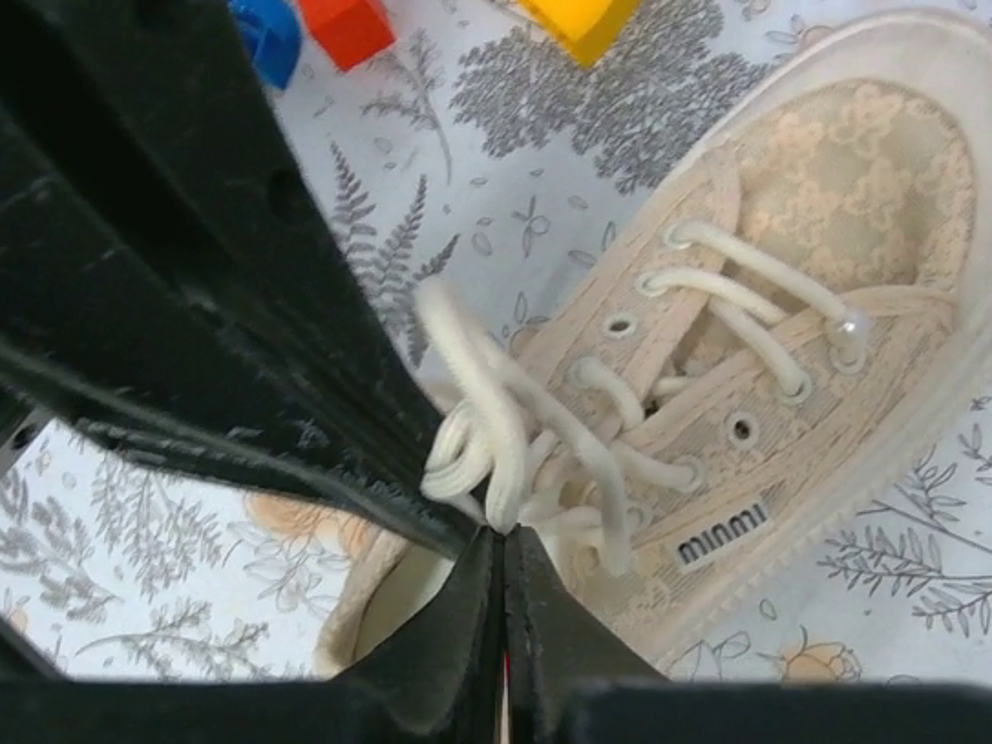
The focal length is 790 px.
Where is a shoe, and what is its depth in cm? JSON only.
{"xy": [768, 348], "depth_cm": 17.7}
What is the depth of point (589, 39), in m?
0.263
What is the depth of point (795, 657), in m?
0.224
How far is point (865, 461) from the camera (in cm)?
19.1
